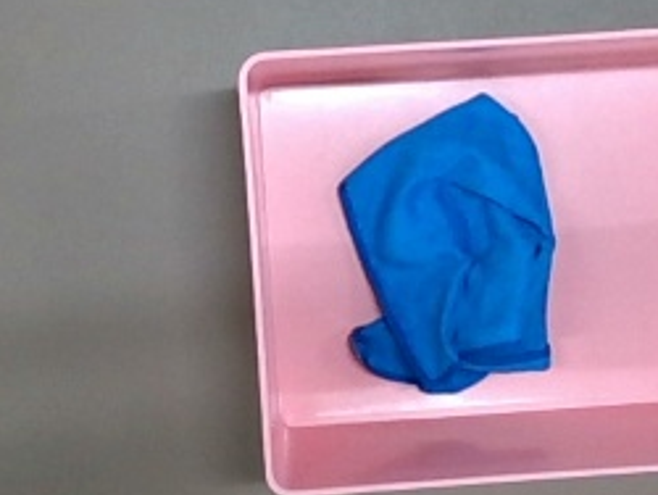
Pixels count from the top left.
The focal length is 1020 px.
From this photo, how wide is the blue trash? Reply in plain English.
The blue trash is roughly 11.6 centimeters across.
Please report the distance between the lens and the blue trash. Reply in plain English.
The blue trash is at a depth of 61.9 centimeters.
Actual length of the blue trash, please. Reply in plain English.
From one end to the other, the blue trash is roughly 16.8 centimeters.
Depth to the pink bin, please. Reply in plain English.
The distance between the lens and the pink bin is 59.2 centimeters.
